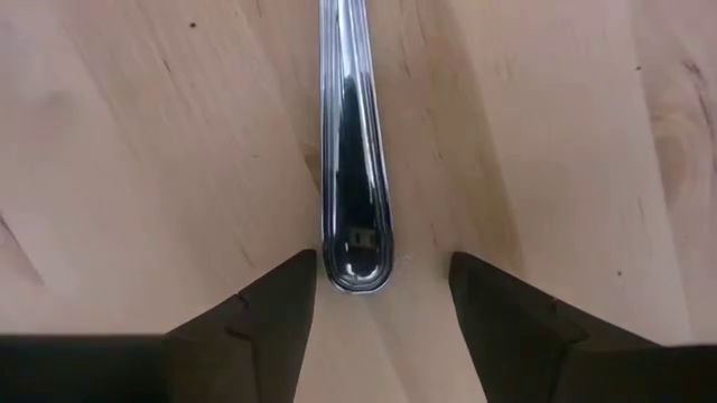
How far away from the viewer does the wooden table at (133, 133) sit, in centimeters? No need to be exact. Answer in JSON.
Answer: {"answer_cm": 11}
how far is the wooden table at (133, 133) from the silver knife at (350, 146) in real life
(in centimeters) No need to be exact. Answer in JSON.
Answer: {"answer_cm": 6}
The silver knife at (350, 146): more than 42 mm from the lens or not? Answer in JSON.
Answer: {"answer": true}
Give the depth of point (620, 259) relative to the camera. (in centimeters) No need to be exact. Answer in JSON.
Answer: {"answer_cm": 11}
